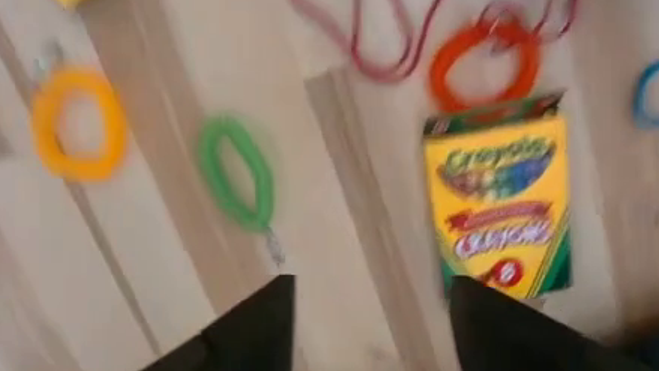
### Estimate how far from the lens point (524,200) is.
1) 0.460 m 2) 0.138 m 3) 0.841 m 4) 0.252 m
4) 0.252 m

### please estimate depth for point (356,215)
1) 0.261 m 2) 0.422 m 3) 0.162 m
1) 0.261 m

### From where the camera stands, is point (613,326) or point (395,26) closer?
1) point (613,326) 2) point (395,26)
2) point (395,26)

